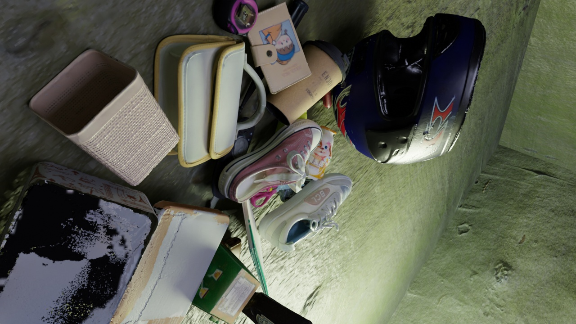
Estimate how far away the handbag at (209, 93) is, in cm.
56.4
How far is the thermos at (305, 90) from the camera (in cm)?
69.2
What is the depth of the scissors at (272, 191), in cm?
80.8
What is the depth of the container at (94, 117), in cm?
44.0
